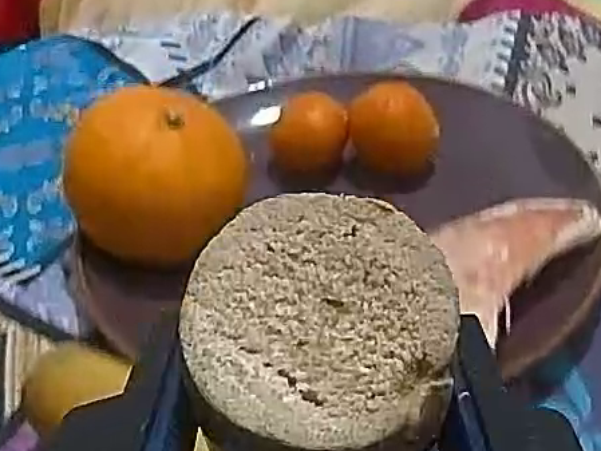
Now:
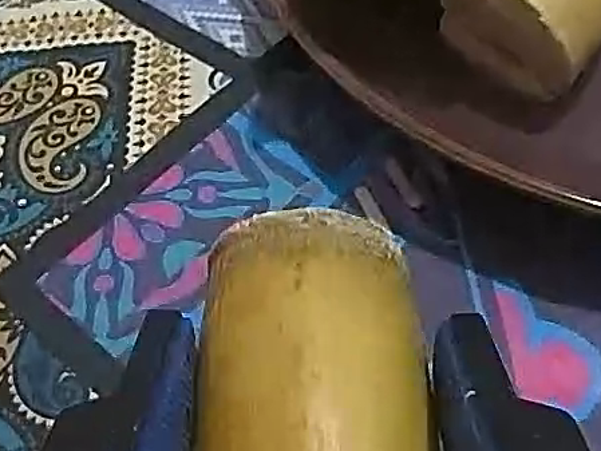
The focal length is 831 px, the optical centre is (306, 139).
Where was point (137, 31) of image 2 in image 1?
[8, 324]
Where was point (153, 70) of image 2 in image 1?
[19, 351]
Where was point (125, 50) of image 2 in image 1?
[1, 338]
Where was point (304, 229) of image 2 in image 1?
hidden
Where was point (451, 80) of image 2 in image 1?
hidden
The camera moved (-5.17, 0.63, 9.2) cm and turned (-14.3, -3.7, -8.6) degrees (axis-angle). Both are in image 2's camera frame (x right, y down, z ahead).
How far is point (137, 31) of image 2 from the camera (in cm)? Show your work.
In image 1: (8, 324)
Lens distortion: too large to triangulate
Depth by eye ≈ 21.0 cm
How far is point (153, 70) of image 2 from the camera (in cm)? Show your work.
In image 1: (19, 351)
Lens distortion: too large to triangulate
Depth by eye ≈ 19.9 cm
